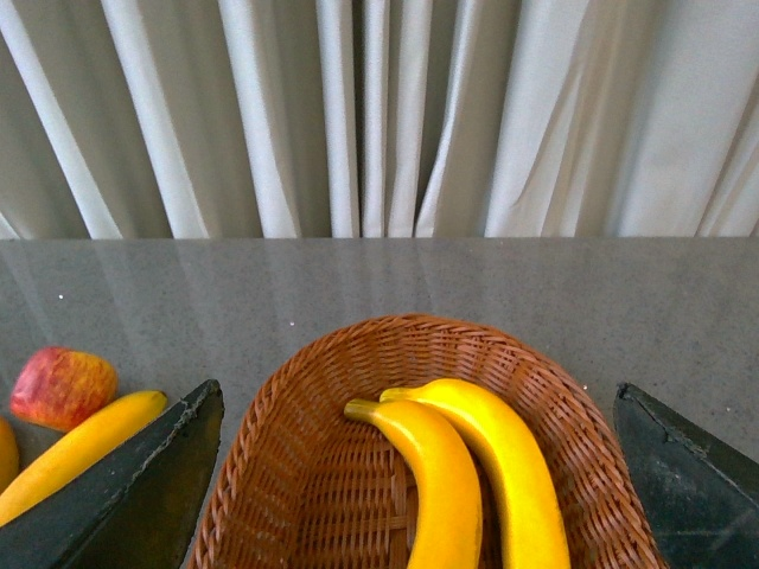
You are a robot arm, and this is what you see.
Query: Right or left: which way to slide the gripper toward the apple at (64, 384)? Return JSON.
Result: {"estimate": "left"}
Query: In the approach direction, what's the distance between the fingertips and the apple at (64, 384), in inches? Return JSON.
Result: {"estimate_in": 7.7}
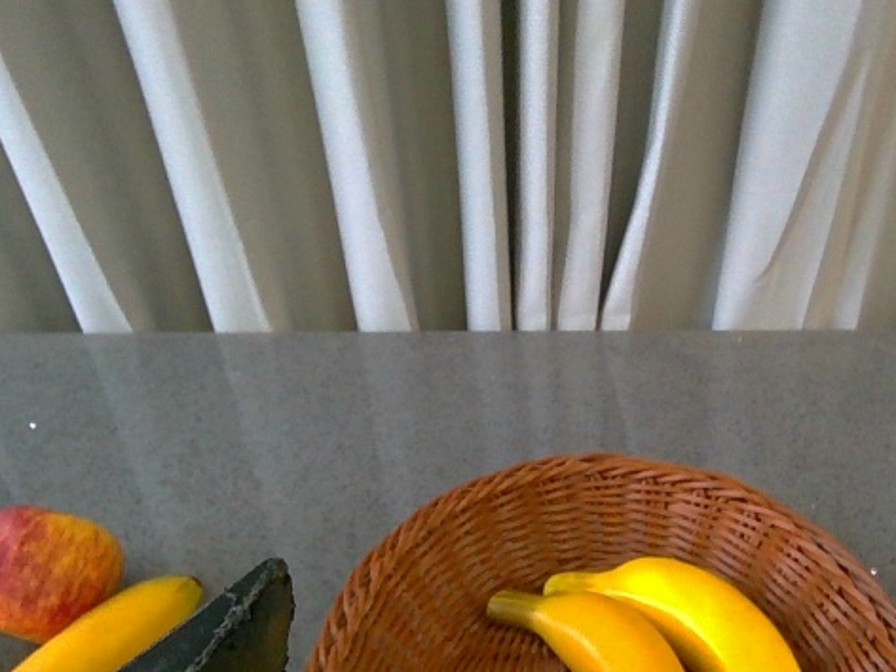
Query: Right or left: which way to slide the gripper toward the apple at (38, 566)? Return JSON.
Result: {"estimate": "left"}
Query: In the approach direction, what's the distance between the fingertips and the apple at (38, 566), in inches? Return JSON.
Result: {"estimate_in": 7.7}
